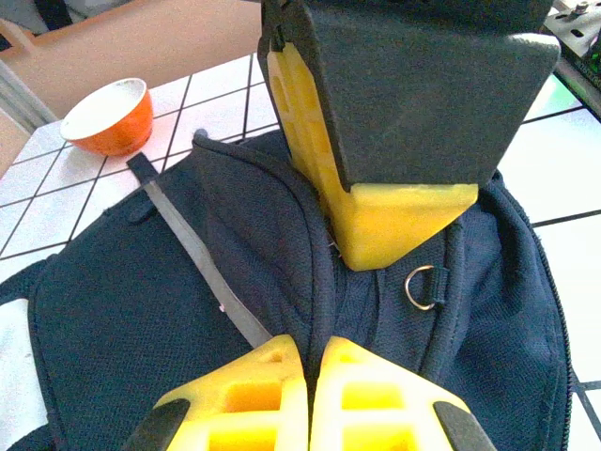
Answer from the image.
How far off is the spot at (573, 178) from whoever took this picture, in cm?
25.6 centimeters
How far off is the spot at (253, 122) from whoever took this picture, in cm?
42.7 centimeters
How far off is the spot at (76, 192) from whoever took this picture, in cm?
45.6 centimeters
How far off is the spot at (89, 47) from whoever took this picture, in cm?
57.9 centimeters
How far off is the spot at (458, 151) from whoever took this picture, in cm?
8.1 centimeters
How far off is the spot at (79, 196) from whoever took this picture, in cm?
44.7 centimeters
